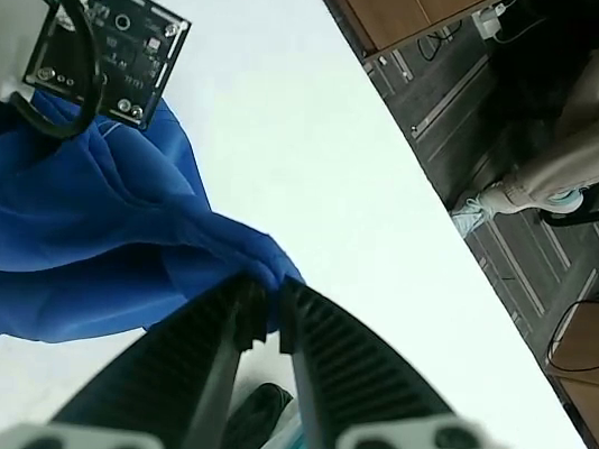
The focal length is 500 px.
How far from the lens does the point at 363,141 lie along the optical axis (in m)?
0.41

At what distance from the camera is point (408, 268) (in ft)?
1.41

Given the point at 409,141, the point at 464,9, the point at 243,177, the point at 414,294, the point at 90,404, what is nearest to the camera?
the point at 90,404

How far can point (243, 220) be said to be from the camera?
1.154 feet

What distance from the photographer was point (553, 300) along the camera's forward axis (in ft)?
5.67

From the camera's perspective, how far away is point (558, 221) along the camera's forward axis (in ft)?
5.51

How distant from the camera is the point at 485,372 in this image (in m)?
0.47

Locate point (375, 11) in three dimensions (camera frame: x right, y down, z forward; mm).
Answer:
(193, -542, 1284)

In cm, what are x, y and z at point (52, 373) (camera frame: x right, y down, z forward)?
(-13.8, 8.3, 28.4)

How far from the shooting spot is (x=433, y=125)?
4.978 feet

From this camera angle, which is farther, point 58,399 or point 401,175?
point 401,175

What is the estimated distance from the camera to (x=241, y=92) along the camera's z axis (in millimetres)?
356

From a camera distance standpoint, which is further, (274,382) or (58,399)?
(274,382)

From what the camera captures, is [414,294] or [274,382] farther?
[414,294]

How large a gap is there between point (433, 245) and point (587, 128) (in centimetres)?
98.3

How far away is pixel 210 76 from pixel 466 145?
1379mm

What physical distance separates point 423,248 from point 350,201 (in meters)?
0.09

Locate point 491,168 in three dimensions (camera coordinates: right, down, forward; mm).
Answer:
(623, -180, 1640)

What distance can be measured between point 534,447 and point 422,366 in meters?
0.18

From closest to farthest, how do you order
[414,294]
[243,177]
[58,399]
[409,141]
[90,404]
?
[90,404] → [58,399] → [243,177] → [414,294] → [409,141]

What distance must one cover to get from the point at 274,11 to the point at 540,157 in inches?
44.40

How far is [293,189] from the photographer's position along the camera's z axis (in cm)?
37.4

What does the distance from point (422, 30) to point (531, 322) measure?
1.01m
